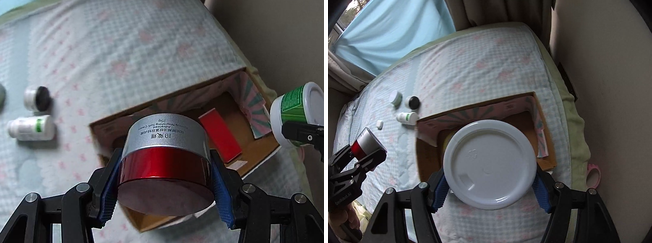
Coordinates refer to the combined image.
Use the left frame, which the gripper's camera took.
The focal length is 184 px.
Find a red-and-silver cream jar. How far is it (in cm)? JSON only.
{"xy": [166, 159], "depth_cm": 8.7}
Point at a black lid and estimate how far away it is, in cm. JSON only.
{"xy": [38, 98], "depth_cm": 31.0}
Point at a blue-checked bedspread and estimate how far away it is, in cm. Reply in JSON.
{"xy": [95, 50], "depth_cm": 42.3}
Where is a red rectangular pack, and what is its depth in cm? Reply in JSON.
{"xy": [221, 136], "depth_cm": 34.5}
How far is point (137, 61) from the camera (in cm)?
42.6
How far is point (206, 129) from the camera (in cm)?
34.8
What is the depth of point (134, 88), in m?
0.40
